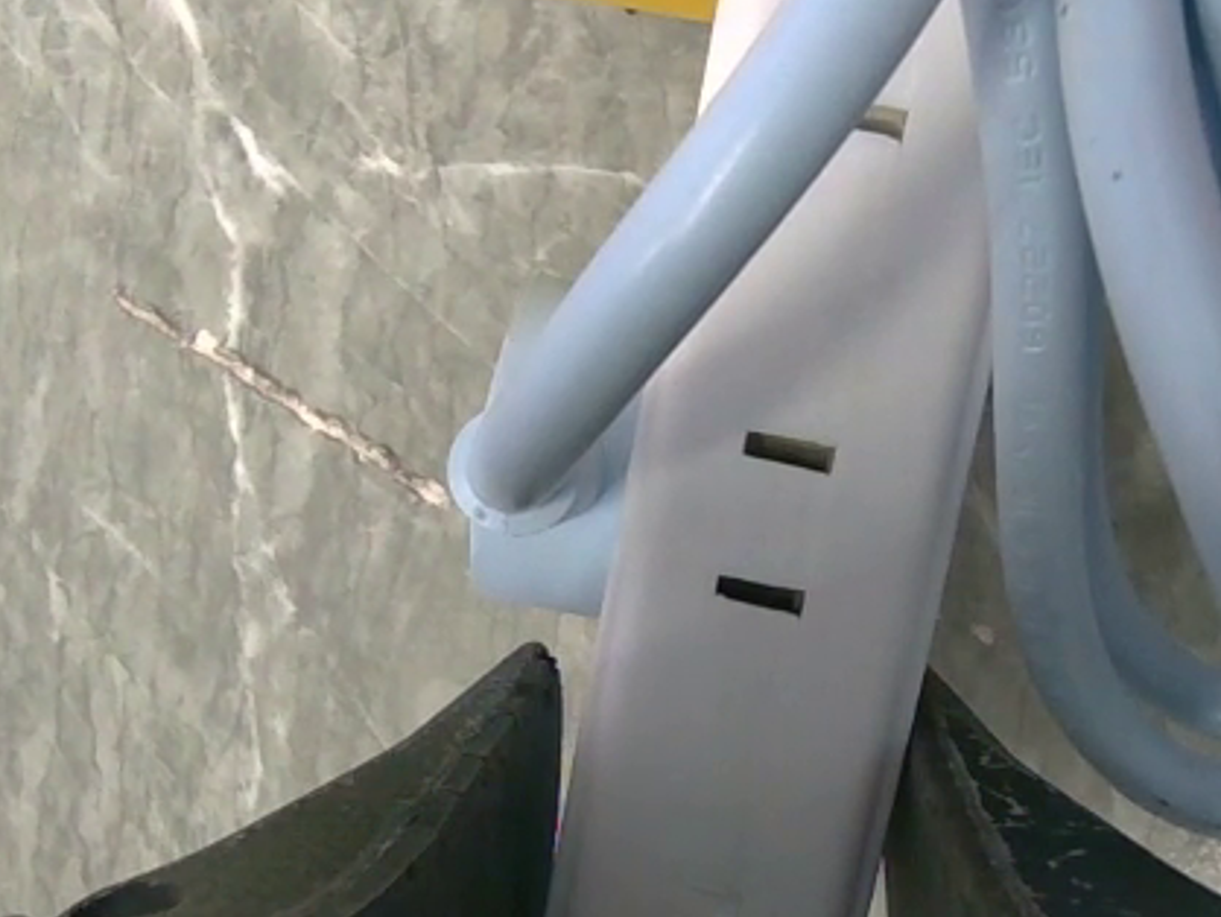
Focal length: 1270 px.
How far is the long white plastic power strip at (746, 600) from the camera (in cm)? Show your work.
Physical size ≈ 2.9 cm
Opposite edges: (611, 570), (928, 641)
Size in the image = √((928 - 611)² + (641 - 570)²) = 325 px
Depth = focal length × physical size / size in the image = 1270 × 2.9 / 325 = 11.3 cm
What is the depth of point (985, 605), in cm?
19.8
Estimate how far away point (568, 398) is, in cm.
9.7
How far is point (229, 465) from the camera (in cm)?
27.1
